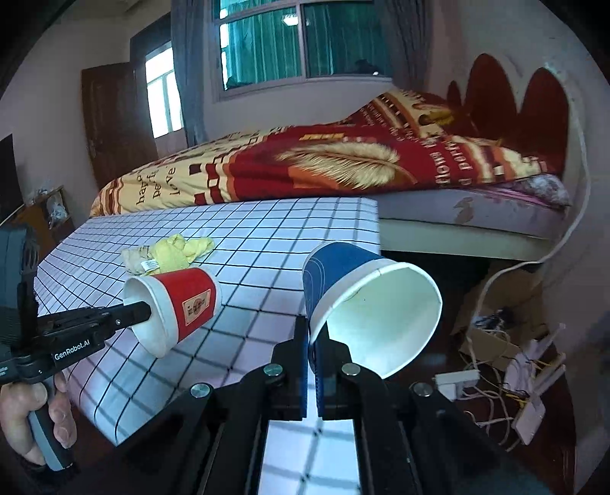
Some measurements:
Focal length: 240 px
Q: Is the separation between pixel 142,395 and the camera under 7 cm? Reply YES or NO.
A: NO
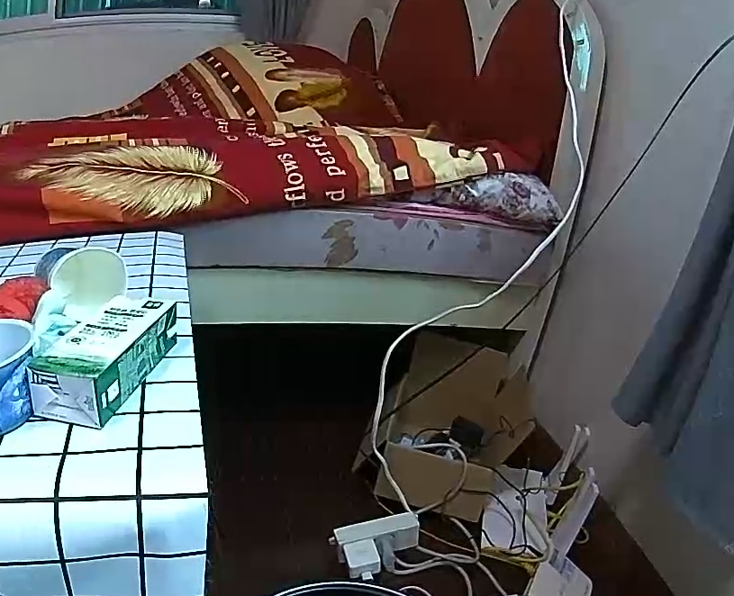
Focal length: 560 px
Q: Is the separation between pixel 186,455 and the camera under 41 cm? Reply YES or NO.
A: YES
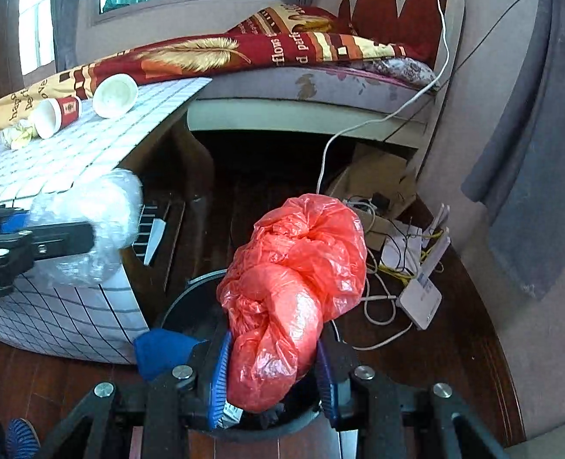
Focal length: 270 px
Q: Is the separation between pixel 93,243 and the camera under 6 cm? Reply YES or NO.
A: NO
